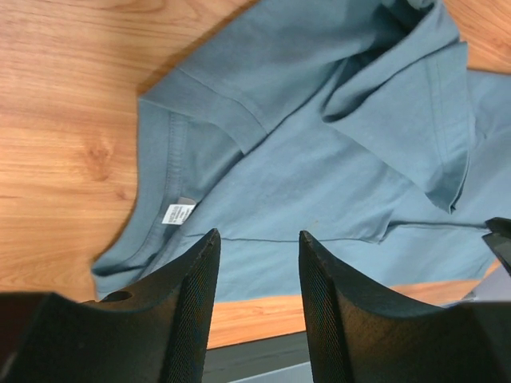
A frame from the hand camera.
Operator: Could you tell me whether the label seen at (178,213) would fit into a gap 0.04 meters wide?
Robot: yes
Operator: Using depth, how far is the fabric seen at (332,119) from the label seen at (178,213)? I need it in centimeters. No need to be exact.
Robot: 13
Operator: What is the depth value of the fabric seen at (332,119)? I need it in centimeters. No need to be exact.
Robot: 22
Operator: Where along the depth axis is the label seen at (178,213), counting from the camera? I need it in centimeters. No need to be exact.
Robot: 23
